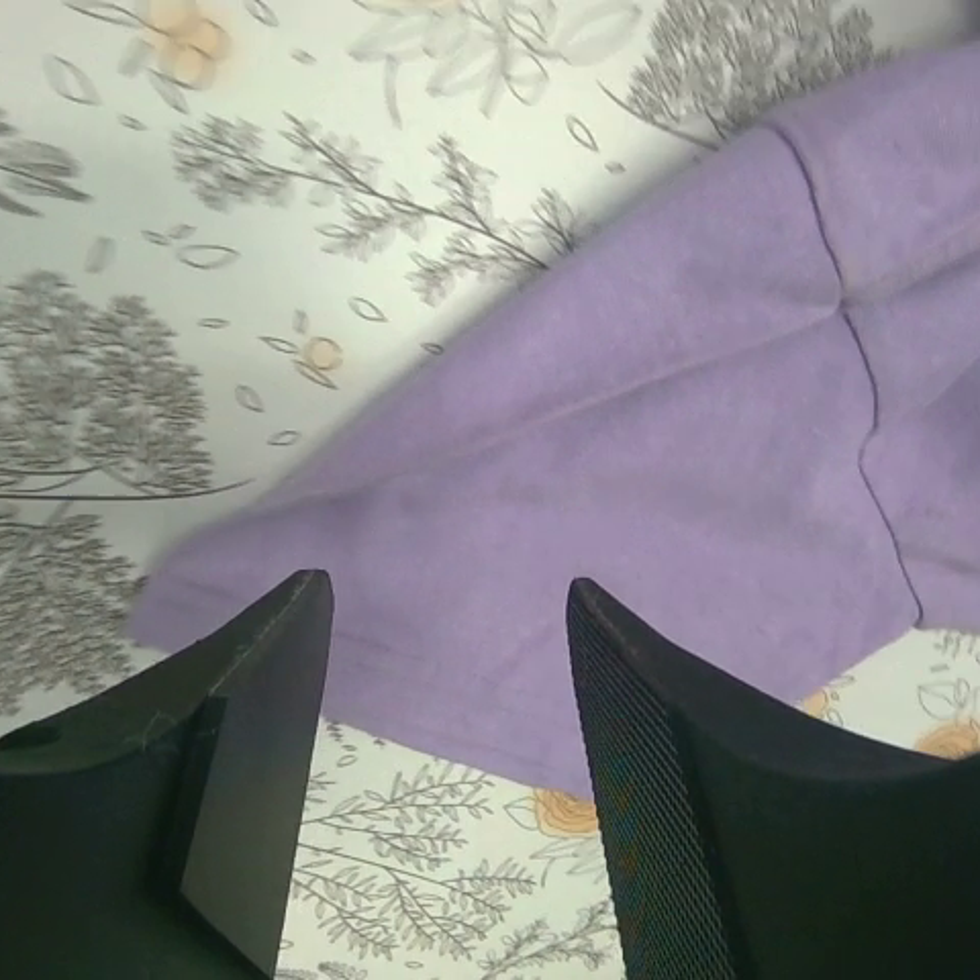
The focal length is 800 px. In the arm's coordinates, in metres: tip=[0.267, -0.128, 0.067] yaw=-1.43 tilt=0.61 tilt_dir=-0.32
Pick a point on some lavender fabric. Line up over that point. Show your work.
Lavender fabric: pixel (803, 409)
Where the gripper would land: (381, 502)
Error right in the image ≈ 0.112 m
Error up in the image ≈ 0.019 m
Image right, in the arm's axes = (cos(yaw), sin(yaw)) = (cos(-1.43), sin(-1.43)) = (0.140, -0.990)
Image up, in the arm's axes = (-sin(yaw), cos(yaw)) = (0.990, 0.140)
Move = error right × image right + error up × image up = 0.112 × (0.140, -0.990) + 0.019 × (0.990, 0.140) = (0.034, -0.108) m
Goal = tip + move = (0.267, -0.128) + (0.034, -0.108) = (0.301, -0.236) m
Distance to move = √(0.034² + (-0.108)²) = 0.113 m
Lined up already (within 0.02 m)? 0.113 ≥ 0.02, so no
